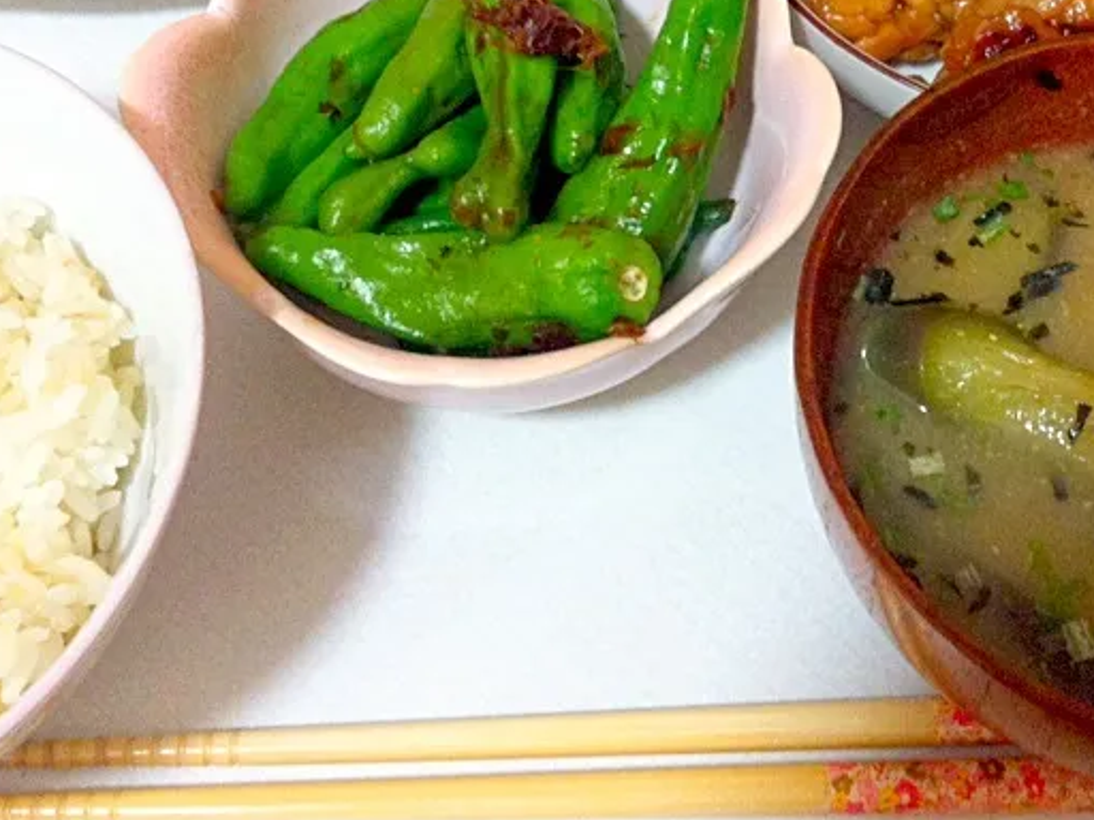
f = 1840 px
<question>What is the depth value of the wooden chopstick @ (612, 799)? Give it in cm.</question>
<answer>27.9 centimeters</answer>
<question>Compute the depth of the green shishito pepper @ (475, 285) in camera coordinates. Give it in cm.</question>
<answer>28.3 centimeters</answer>
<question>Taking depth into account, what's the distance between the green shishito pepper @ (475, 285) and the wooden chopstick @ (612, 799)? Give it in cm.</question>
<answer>8.1 centimeters</answer>
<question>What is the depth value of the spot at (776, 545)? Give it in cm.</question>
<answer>31.0 centimeters</answer>
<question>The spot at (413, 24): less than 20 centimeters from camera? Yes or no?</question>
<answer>no</answer>
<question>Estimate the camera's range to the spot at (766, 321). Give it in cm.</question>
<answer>32.9 centimeters</answer>
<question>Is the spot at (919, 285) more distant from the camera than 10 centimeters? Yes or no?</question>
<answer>yes</answer>
